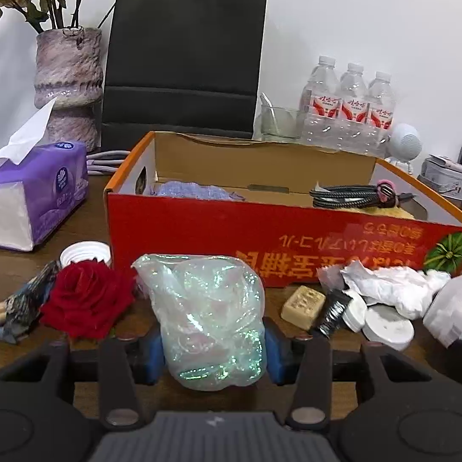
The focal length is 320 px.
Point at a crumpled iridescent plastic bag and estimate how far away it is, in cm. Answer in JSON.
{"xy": [207, 322], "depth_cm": 12.5}
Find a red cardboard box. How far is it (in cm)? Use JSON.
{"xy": [260, 238], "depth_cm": 21.1}
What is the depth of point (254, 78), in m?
0.449
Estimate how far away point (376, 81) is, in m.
0.520
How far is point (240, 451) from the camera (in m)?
0.049
